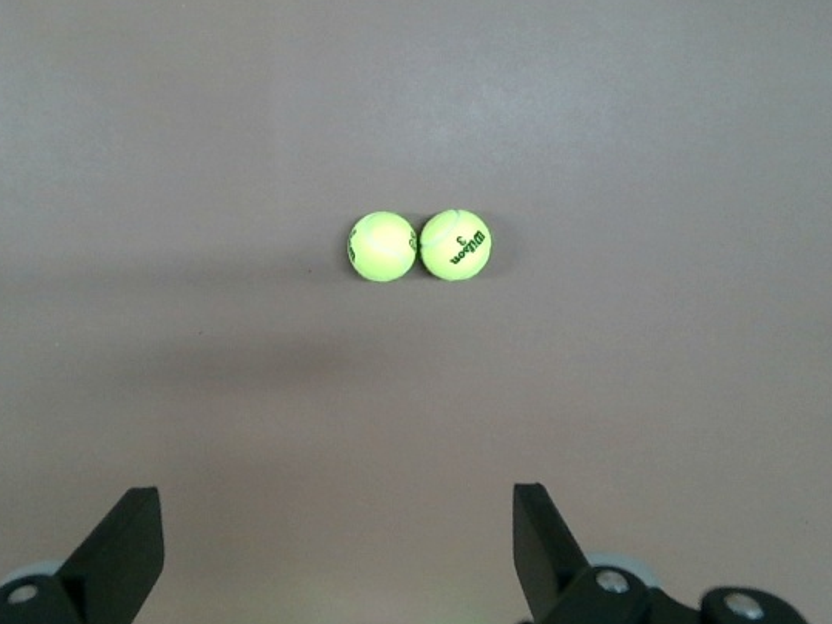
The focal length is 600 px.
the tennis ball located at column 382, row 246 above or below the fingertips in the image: Above
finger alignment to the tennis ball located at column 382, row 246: Right: 1.9 cm, up: 4.4 cm
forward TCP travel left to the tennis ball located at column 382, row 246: 40.2 cm
